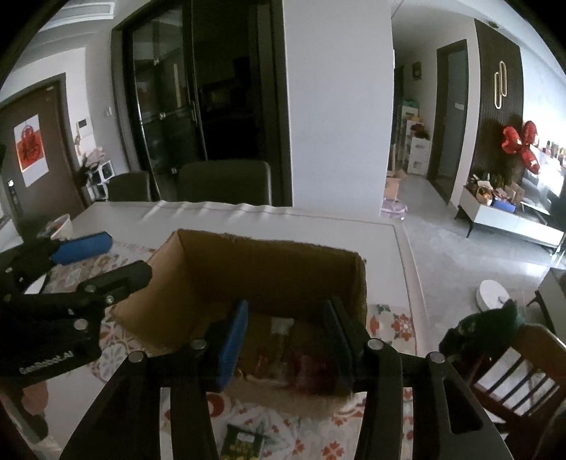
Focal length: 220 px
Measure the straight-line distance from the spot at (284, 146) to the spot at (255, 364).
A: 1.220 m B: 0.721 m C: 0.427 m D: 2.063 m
A
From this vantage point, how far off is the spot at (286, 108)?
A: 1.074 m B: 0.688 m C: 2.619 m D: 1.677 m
A
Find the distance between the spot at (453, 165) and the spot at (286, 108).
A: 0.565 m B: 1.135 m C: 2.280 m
C
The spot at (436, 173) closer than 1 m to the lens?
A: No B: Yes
A
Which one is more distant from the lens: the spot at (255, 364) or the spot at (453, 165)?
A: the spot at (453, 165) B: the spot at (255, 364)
A
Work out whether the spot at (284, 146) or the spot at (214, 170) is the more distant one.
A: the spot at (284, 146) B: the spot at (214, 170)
A
